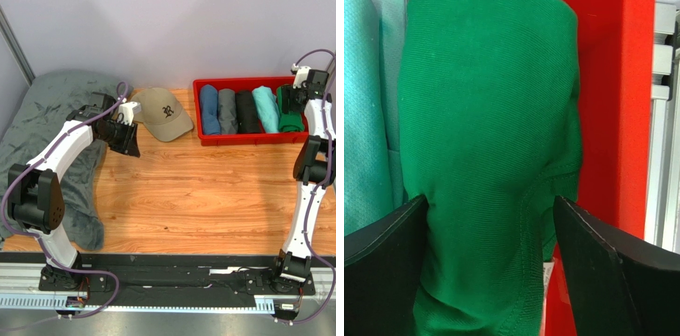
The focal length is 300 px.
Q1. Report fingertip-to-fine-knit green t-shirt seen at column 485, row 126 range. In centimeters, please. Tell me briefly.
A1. 4.3 centimeters from the fingertips.

